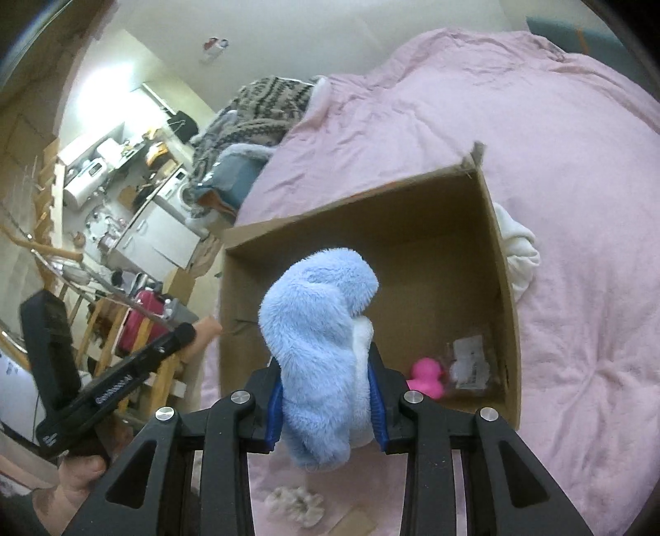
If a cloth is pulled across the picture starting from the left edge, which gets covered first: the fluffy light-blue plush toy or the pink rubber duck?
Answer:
the fluffy light-blue plush toy
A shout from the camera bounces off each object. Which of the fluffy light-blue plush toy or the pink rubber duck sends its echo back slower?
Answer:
the pink rubber duck
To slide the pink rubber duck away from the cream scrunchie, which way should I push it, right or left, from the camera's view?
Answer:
right
